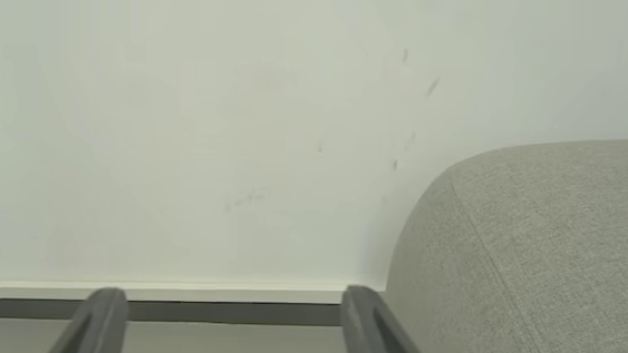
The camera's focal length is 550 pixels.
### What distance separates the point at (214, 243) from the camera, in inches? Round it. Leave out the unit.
29

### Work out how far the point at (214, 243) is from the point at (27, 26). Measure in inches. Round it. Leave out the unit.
13

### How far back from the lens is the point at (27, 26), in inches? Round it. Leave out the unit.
25

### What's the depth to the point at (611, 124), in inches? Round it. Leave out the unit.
26

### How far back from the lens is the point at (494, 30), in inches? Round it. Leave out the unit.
25

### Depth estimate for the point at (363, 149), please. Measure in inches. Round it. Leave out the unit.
27

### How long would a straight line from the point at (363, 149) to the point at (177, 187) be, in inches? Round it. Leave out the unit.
9

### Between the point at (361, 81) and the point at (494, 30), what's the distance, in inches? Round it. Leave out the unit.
6

